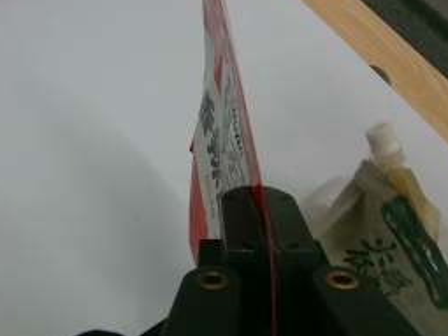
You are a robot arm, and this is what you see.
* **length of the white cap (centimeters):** 2.9
